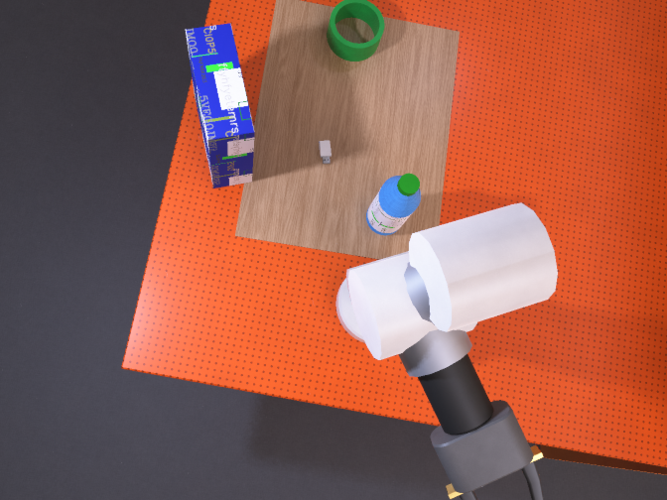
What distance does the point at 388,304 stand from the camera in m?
0.707

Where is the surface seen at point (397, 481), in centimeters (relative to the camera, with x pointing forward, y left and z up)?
(173.7, -15.4, -55.5)

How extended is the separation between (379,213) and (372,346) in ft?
1.280

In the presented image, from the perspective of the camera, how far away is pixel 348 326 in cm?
112.0

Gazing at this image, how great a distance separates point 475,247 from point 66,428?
133.2 centimetres

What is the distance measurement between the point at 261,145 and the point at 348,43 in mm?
225

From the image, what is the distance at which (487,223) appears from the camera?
0.660 m

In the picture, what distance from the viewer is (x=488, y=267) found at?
63.9cm

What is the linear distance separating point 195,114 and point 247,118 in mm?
252

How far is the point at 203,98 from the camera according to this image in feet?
3.205

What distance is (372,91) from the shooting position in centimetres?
124.7

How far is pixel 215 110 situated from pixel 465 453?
54.5cm

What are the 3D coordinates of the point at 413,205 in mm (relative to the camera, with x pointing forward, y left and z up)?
(1063, -117, 65)

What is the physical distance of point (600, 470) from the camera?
1.805m

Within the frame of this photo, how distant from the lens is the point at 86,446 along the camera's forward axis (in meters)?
1.667

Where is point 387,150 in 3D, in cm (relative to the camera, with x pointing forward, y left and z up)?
(122.7, -9.2, 16.9)

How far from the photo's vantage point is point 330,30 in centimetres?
122.1
